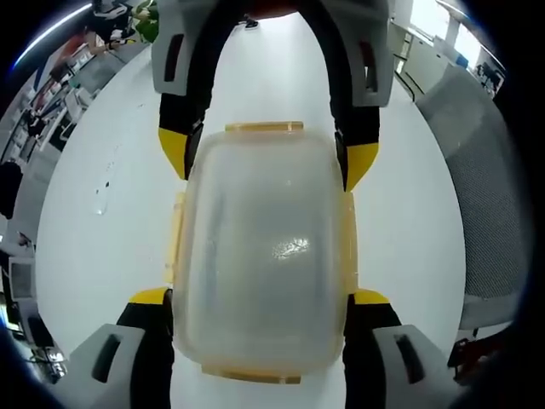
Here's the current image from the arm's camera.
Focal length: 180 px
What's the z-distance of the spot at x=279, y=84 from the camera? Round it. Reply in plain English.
Looking through the camera, the spot at x=279, y=84 is about 26 cm away.

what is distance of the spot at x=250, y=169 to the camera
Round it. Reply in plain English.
The spot at x=250, y=169 sits 15 cm from the camera.

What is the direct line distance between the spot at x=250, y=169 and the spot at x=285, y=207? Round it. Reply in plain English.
The distance from the spot at x=250, y=169 to the spot at x=285, y=207 is 5 cm.

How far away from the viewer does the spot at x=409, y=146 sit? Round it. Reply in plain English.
The depth of the spot at x=409, y=146 is 20 cm.

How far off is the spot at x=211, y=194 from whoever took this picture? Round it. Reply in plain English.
The photo places the spot at x=211, y=194 at a depth of 15 cm.

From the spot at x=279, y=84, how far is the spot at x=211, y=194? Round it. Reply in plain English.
distance from the spot at x=279, y=84 to the spot at x=211, y=194 is roughly 24 cm

